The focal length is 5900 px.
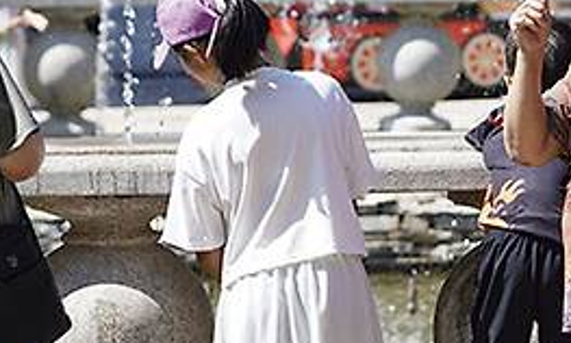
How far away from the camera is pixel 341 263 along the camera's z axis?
10.5 metres

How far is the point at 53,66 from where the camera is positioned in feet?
77.9

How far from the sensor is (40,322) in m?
10.1

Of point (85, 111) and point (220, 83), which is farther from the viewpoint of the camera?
point (85, 111)

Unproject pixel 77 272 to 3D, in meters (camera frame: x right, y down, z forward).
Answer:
(-0.41, 0.20, 11.55)

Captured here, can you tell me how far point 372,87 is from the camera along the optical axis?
32376 mm

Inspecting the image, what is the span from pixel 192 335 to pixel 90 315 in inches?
10.4

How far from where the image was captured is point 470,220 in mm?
24853

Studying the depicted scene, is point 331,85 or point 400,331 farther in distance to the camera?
point 400,331

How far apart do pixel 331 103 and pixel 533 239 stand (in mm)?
902

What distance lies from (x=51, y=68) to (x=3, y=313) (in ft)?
45.2

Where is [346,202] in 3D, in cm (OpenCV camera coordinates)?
(11, 6, 1053)

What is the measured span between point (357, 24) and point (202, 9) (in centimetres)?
2388

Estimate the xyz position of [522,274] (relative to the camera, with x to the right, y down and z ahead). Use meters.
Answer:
(0.45, 0.20, 11.28)

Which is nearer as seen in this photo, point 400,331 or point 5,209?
point 5,209

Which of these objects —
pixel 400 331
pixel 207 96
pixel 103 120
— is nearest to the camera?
pixel 400 331

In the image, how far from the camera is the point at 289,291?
10472mm

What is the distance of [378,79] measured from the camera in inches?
1188

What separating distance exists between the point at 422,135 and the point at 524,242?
195cm

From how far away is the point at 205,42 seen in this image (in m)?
10.6

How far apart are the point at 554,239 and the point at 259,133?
1025 millimetres

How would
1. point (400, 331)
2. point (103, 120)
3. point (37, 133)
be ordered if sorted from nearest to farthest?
point (37, 133)
point (400, 331)
point (103, 120)

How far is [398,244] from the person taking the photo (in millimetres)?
25618
